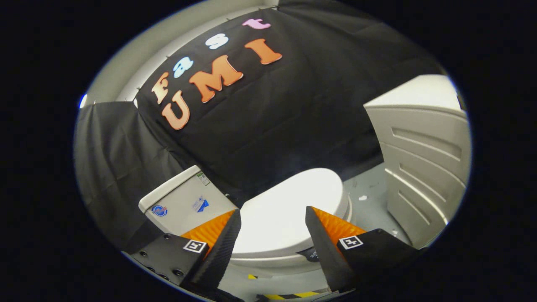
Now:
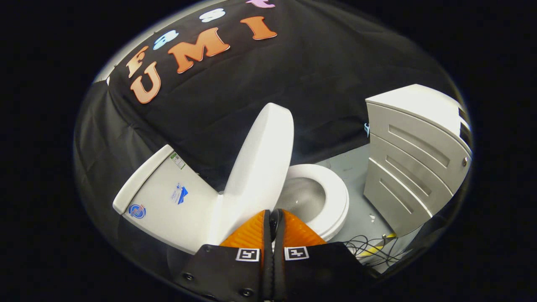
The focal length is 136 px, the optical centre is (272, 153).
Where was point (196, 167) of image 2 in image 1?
[224, 188]
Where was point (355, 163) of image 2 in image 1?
[381, 178]
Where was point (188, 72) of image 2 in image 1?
[212, 101]
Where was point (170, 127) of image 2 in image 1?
[202, 151]
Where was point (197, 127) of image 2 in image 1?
[225, 151]
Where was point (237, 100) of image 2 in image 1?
[260, 125]
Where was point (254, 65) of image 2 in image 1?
[269, 91]
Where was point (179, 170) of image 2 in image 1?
[204, 186]
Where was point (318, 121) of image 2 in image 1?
[340, 138]
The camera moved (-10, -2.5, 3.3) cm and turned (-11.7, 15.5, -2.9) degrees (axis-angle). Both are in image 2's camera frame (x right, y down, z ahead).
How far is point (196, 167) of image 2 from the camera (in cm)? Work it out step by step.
Match in image 1: (224, 188)
Lens distortion: too large to triangulate
Depth by eye ≈ 120.6 cm
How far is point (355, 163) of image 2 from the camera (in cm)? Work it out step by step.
Match in image 1: (381, 178)
Lens distortion: too large to triangulate
Depth by eye ≈ 113.4 cm
